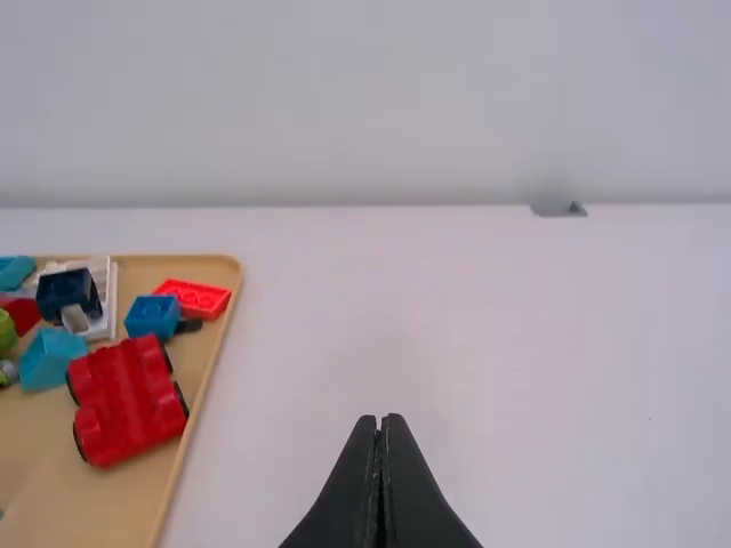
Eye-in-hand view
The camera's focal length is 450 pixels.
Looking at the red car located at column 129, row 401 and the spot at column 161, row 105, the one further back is the spot at column 161, row 105.
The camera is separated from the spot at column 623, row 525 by 24.4cm.
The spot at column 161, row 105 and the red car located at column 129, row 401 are 36.8cm apart.
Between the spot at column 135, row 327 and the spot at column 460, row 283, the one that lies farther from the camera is the spot at column 460, row 283.
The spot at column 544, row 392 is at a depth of 31.7cm.
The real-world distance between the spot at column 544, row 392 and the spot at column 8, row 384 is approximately 38.3cm.
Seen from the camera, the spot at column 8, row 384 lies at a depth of 31.6cm.
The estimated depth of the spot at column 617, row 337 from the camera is 36.3cm.
